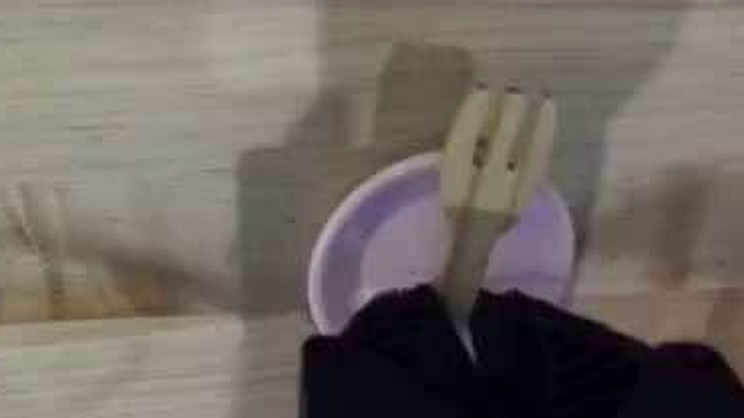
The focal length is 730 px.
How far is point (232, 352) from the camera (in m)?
0.233
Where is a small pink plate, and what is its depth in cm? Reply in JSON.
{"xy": [383, 240], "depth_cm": 21.3}
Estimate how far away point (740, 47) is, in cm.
20.3
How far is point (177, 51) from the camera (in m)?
0.184
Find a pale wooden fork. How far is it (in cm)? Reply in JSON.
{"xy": [499, 145], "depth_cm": 19.2}
